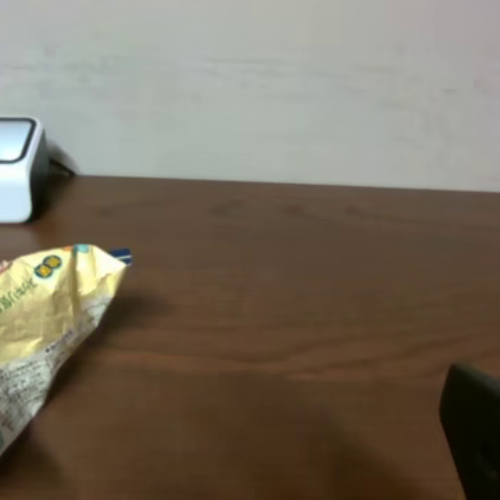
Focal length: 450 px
Question: Sideways, where's the packet compared to the fingertips in centimetres? A rough figure will do.
Answer: 11 centimetres left

Question: In gripper-forward terms, how far away is the packet from the tips in centimetres? A rough figure will do.
Answer: Roughly 14 centimetres

